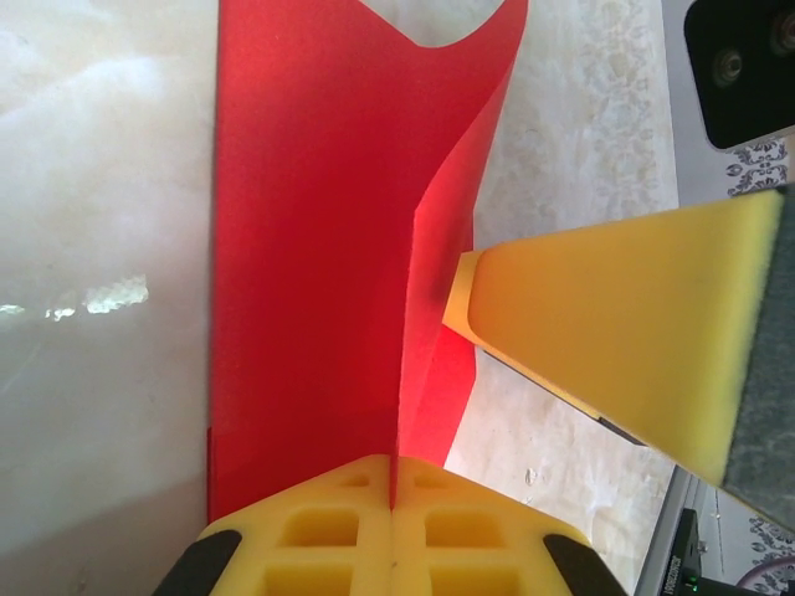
| the paper at 311,248 along-axis offset from fingertips (millimetres) | 28 |
| fingertip-to-paper at 311,248 lateral offset (millimetres; positive means left) | +17 |
| the paper at 311,248 above/below tool axis (wrist cam) (millimetres; use signs: + is down) | -37 |
